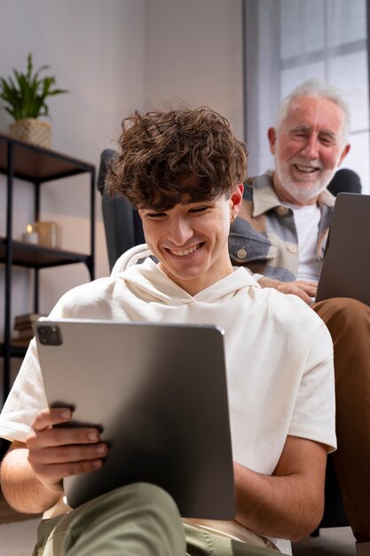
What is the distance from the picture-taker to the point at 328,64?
3.63 m

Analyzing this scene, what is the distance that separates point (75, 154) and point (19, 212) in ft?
1.66

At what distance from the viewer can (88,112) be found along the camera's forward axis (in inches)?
156

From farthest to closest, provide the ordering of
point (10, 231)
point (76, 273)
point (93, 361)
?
point (76, 273) → point (10, 231) → point (93, 361)

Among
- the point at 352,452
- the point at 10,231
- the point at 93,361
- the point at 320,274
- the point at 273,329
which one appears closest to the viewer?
the point at 93,361

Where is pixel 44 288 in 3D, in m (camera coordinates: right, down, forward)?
(-0.68, 0.05, 3.65)

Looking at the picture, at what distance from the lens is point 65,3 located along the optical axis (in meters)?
3.91

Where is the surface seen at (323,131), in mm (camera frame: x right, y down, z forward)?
(394, -418, 2143)

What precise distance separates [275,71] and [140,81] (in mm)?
882

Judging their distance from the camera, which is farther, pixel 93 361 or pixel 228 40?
pixel 228 40

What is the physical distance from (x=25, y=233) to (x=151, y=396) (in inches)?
110

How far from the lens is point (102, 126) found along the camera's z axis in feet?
13.2

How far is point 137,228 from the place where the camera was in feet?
6.75

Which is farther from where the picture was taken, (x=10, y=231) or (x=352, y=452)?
(x=10, y=231)

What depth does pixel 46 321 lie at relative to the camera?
72 cm

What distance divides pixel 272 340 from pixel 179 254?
177mm

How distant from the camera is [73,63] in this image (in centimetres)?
392

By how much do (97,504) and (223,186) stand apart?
471 mm

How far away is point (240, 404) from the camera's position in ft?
3.18

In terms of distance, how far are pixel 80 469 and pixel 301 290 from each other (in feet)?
2.94

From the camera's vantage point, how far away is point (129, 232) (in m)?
2.02

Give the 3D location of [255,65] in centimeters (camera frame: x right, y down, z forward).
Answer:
(36, -107, 381)

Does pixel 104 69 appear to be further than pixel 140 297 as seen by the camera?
Yes
